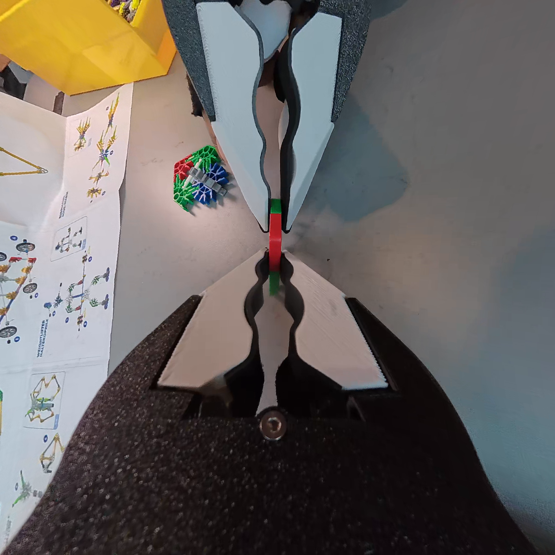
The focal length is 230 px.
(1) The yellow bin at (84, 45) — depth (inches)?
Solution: 10.8 in.
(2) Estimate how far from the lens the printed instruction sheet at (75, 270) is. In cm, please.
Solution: 28.6 cm.
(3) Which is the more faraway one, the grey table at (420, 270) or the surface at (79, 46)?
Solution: The surface at (79, 46).
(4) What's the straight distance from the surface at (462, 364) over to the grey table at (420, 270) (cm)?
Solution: 5.2 cm.
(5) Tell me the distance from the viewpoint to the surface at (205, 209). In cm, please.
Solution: 21.6 cm.
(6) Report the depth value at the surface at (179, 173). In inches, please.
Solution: 9.1 in.
